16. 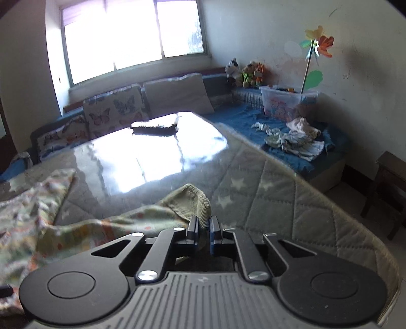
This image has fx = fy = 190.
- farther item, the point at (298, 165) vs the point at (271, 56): point at (271, 56)
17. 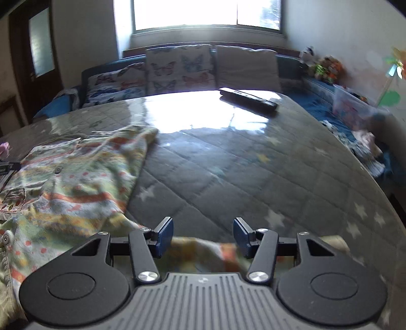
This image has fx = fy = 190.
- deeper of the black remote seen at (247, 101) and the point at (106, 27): point at (106, 27)
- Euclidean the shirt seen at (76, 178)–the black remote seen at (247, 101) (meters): 0.40
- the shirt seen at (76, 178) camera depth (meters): 0.23
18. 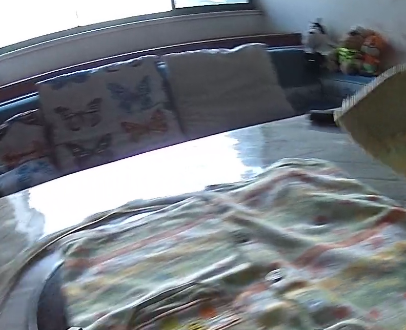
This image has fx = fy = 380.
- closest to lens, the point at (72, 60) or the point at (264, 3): point at (72, 60)
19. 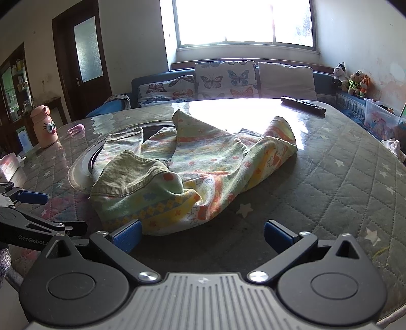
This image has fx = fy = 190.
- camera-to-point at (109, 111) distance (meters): 1.49
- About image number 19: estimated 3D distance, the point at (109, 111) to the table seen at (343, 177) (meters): 1.74
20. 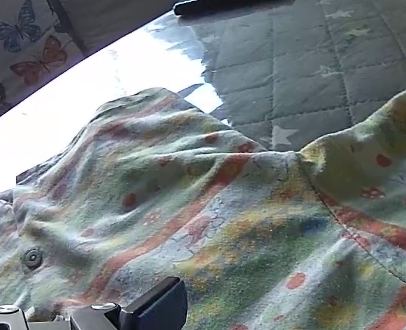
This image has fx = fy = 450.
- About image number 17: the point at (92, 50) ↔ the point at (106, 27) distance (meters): 0.29
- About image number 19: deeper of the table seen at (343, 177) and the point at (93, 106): point at (93, 106)
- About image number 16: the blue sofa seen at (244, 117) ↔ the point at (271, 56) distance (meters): 0.71
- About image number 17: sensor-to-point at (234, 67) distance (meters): 1.51
